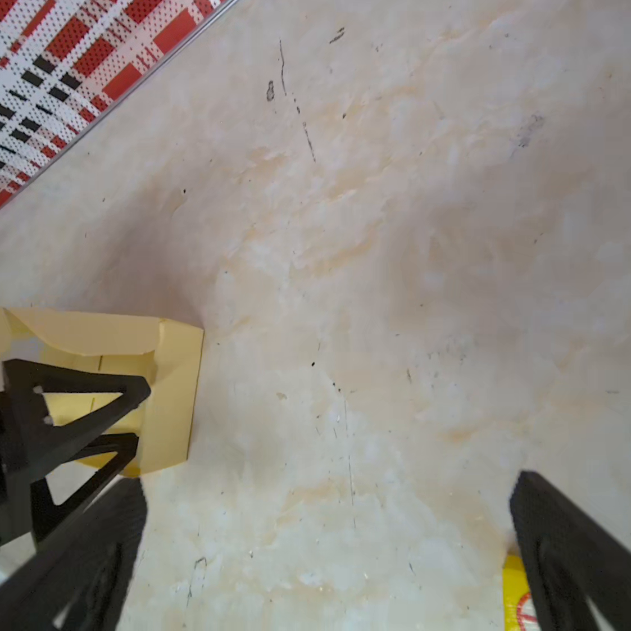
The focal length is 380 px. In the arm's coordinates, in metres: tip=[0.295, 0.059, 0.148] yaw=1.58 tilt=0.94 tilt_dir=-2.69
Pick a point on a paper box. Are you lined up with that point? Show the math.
Paper box: pixel (90, 341)
Spot straight below the gripper: (448, 462)
Error right in the image ≈ -0.208 m
Error up in the image ≈ 0.070 m
Image right, in the arm's axes = (cos(yaw), sin(yaw)) = (cos(1.58), sin(1.58)) = (-0.009, 1.000)
Image up, in the arm's axes = (-sin(yaw), cos(yaw)) = (-1.000, -0.009)
Move = error right × image right + error up × image up = -0.208 × (-0.009, 1.000) + 0.070 × (-1.000, -0.009) = (-0.068, -0.209) m
Goal = tip + move = (0.295, 0.059) + (-0.068, -0.209) = (0.227, -0.150) m
Length of the move = √((-0.068)² + (-0.209)²) = 0.220 m
Lined up (within 0.02 m)? 0.220 ≥ 0.02, so no
